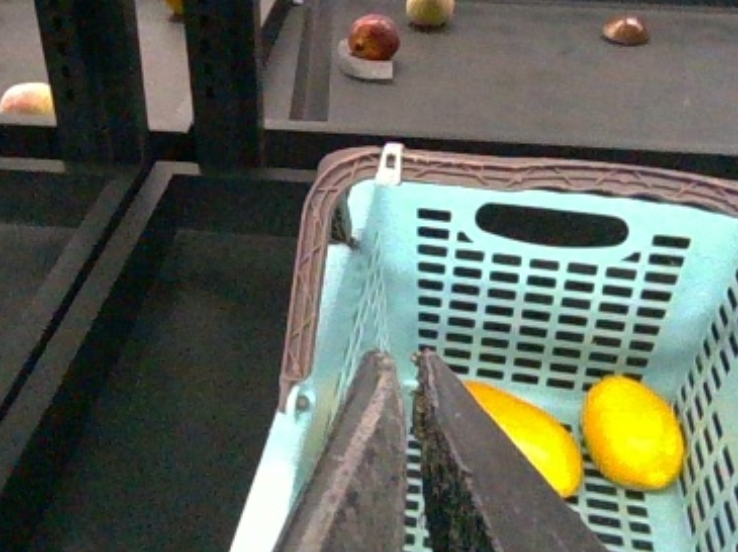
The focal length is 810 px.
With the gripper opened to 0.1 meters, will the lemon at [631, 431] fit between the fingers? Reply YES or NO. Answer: YES
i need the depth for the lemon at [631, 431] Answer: 562 millimeters
